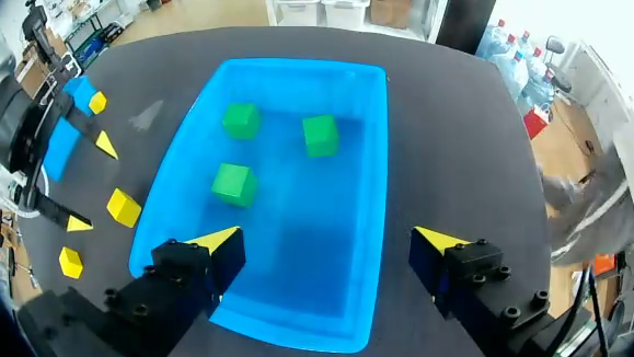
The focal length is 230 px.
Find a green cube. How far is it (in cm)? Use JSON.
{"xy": [322, 138], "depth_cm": 21.1}
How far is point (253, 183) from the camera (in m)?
0.206
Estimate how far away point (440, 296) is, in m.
0.072
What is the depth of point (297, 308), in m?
0.156
